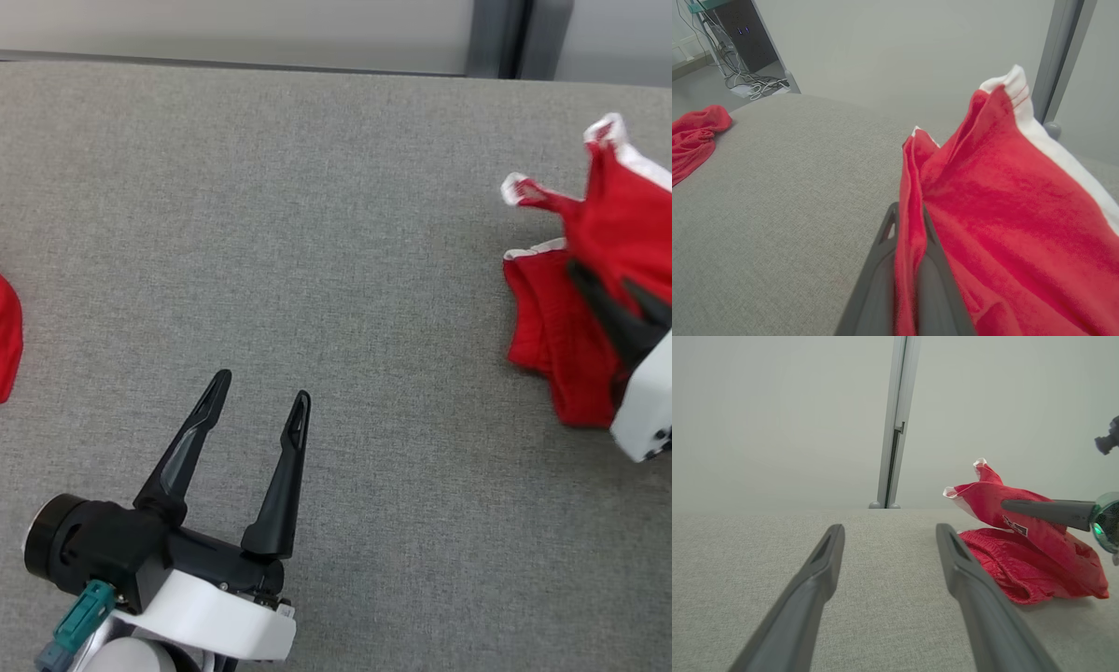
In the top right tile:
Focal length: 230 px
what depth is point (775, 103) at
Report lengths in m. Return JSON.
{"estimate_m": 0.50}

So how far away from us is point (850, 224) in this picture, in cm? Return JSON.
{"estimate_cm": 22}

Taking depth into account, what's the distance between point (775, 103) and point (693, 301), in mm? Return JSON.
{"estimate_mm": 404}

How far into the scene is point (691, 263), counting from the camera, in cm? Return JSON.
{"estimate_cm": 22}

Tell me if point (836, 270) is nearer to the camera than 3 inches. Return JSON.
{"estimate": false}

